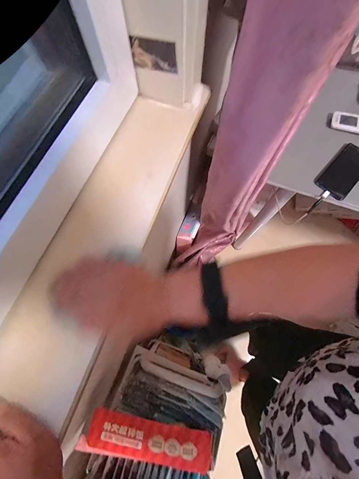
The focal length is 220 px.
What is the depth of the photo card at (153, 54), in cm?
31.9
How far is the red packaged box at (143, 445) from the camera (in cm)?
42.0
